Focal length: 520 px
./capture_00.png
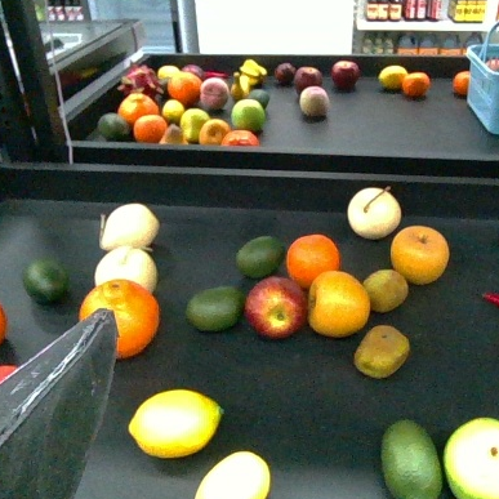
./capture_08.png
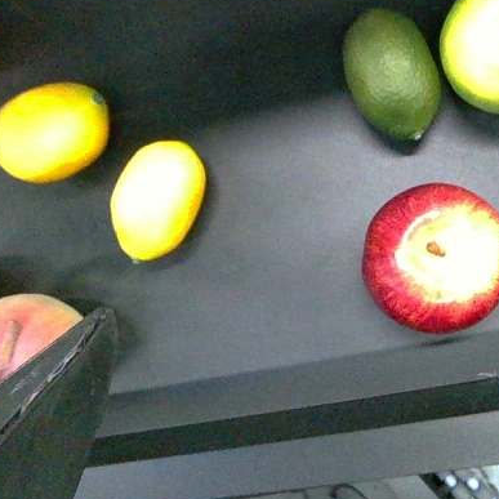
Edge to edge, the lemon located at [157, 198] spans 5.7 cm.
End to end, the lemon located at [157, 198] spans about 8.3 cm.
